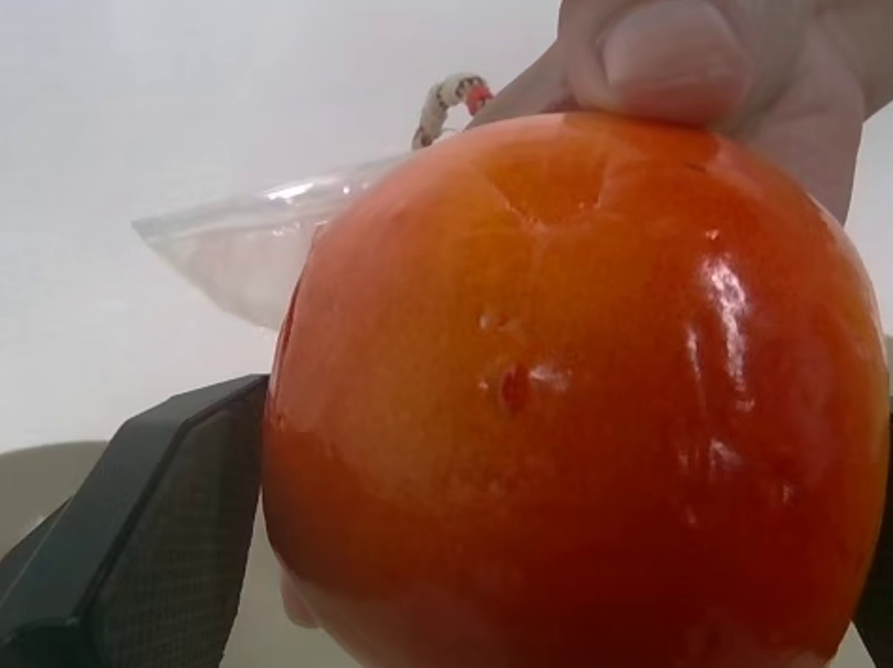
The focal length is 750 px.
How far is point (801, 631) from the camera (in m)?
0.07
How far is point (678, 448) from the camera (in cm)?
6.4
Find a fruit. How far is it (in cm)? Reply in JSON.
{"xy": [578, 436], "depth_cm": 6.4}
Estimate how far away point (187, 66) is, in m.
0.50
